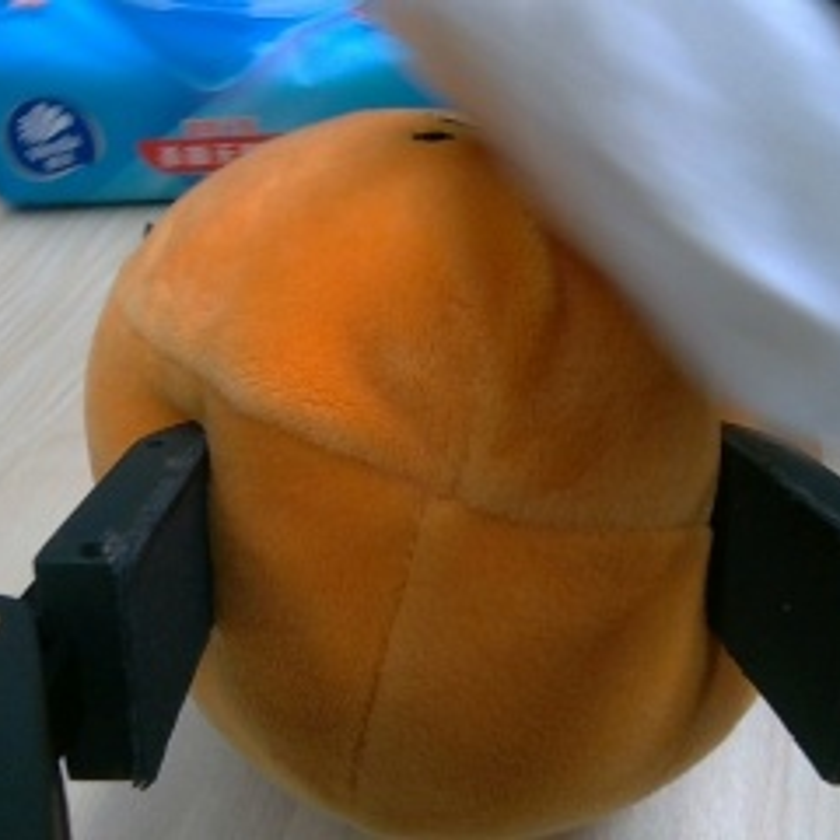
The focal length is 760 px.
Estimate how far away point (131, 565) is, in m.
0.066
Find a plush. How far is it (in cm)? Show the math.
Pixel: (418, 435)
Opposite edges: (215, 581), (676, 368)
Apparent span = √((676 − 215)² + (581 − 368)²) = 508 px
Actual span ≈ 5.6 cm
Depth = focal length × actual span / apparent span = 760 × 5.6 / 508 = 8.4 cm
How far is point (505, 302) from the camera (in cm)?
7.7
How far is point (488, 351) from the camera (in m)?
0.077
